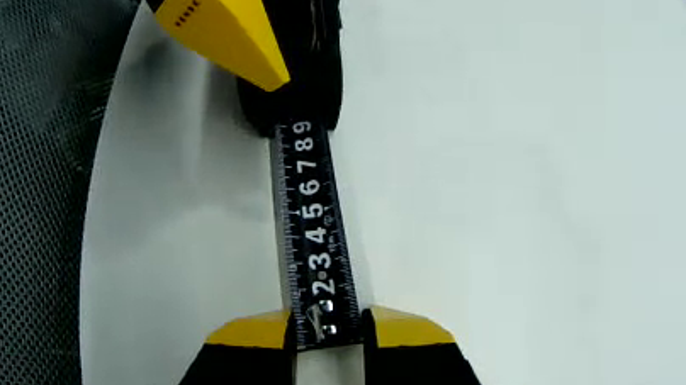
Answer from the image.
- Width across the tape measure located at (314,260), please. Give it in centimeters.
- 2.5 cm.
